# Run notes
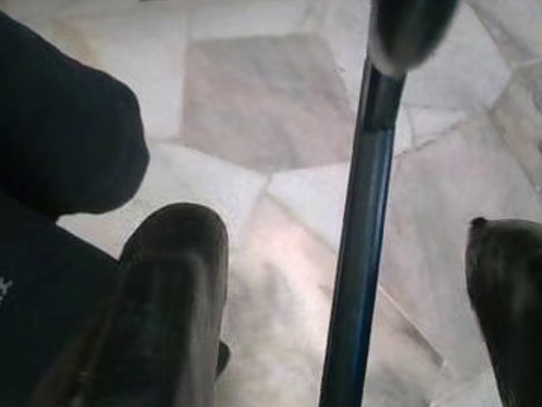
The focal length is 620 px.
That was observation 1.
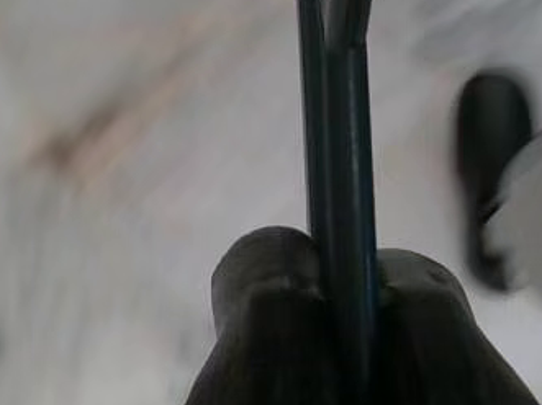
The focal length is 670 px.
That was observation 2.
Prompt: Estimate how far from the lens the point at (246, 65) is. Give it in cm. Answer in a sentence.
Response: The point at (246, 65) sits about 60.4 cm away.

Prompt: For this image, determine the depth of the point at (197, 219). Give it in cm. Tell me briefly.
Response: 63.1 cm or so.

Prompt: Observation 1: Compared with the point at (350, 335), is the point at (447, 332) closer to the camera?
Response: No

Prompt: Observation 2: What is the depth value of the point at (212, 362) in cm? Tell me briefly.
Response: Around 7.1 cm.

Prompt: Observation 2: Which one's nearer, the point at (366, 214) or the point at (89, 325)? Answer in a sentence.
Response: The nearer one is the point at (366, 214).

